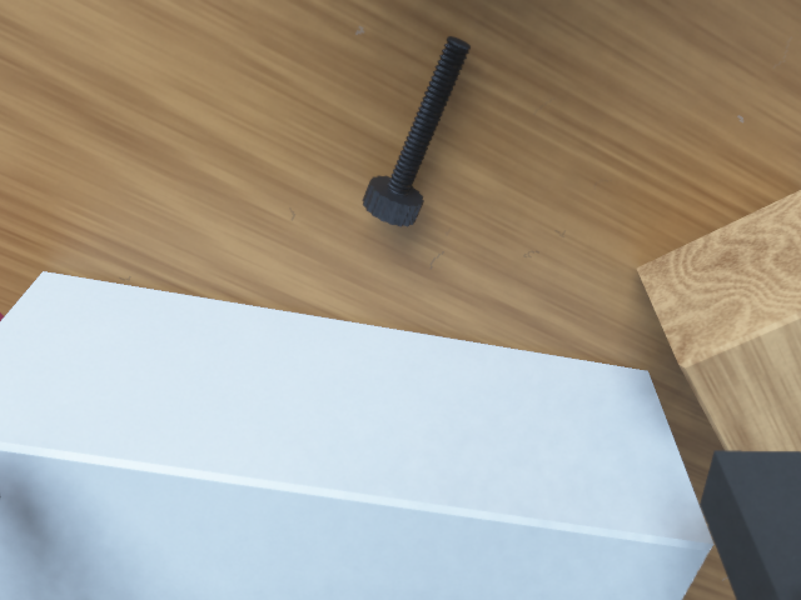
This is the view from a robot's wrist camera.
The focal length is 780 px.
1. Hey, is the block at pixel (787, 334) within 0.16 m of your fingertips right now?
Yes.
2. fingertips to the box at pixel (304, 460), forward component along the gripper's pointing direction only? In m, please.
Approximately 0.012 m.
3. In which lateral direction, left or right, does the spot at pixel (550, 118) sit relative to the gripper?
Right.
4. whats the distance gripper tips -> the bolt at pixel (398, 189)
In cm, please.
Approximately 4.8 cm.
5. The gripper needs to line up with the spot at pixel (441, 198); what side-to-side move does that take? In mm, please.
Right by 12 mm.
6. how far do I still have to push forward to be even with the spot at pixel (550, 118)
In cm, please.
Approximately 5.1 cm.
